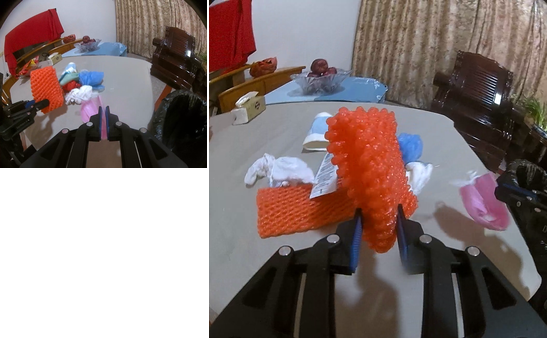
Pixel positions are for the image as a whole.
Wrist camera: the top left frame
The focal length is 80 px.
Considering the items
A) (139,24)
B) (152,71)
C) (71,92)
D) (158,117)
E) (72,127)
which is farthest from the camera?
(139,24)

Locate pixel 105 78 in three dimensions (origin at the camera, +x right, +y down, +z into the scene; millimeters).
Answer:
(8, -38, 309)

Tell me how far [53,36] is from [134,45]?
2.005 metres

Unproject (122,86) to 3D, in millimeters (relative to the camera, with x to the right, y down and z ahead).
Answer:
(62, -7, 266)

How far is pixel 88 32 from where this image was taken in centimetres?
157.5

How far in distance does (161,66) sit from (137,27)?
4.558ft

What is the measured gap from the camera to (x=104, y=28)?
1.769 metres

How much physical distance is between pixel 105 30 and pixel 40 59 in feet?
6.040

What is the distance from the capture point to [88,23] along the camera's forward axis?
1437mm

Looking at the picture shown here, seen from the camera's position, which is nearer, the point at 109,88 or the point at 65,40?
the point at 109,88

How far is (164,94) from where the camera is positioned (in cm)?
81.2

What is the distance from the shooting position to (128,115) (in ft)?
0.597

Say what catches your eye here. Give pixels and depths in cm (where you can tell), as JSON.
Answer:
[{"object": "red wrapper", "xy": [70, 85], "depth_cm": 23.6}, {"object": "dark wooden armchair", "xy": [177, 54]}, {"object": "black-lined bin", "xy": [183, 116]}, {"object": "blue bag", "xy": [90, 77], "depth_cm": 23.2}, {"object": "pink face mask", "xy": [89, 110]}]

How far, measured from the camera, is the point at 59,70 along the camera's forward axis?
0.440 meters

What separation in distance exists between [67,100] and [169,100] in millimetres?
285

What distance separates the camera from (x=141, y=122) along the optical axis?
0.161 metres

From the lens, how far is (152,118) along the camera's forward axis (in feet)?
0.529

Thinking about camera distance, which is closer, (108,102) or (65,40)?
(108,102)
